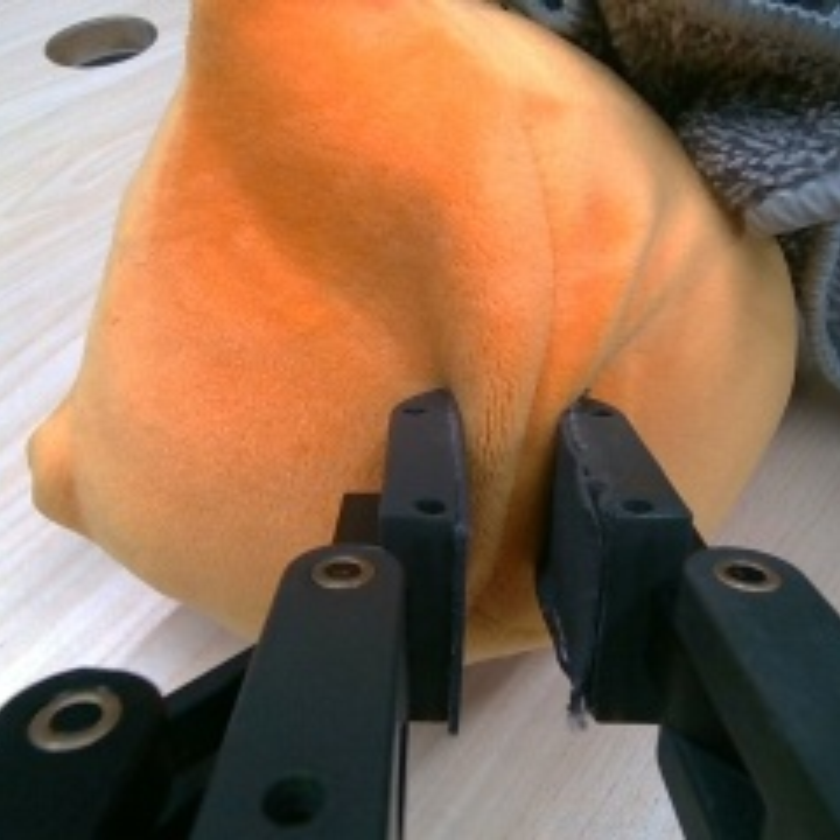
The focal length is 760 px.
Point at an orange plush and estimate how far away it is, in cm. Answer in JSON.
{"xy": [425, 218], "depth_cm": 9.5}
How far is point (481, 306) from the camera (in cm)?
9.4
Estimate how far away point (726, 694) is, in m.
0.062
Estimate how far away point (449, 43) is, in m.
0.099
